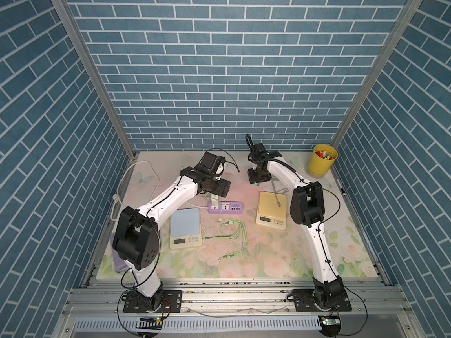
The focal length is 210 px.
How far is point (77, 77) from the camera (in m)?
0.809
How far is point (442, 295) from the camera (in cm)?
63.1
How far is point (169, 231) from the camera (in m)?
0.904
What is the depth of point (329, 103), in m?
1.027
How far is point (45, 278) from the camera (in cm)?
65.6
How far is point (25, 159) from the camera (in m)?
0.591
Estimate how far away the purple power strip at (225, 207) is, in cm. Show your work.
Physical span ≈ 16.5 cm
Opposite edges: (207, 207), (243, 207)
Span in pixels = 243 - 207 = 36 px
Depth = focal length · physical span / span in pixels = 210 · 16.5 / 36 = 96.2 cm
